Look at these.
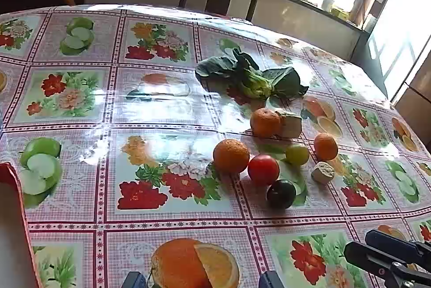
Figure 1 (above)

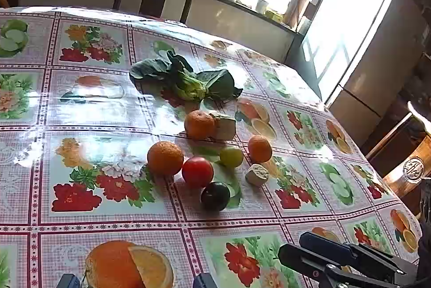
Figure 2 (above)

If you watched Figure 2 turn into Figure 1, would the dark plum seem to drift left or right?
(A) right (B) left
(A)
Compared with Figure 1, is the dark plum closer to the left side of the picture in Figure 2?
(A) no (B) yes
(B)
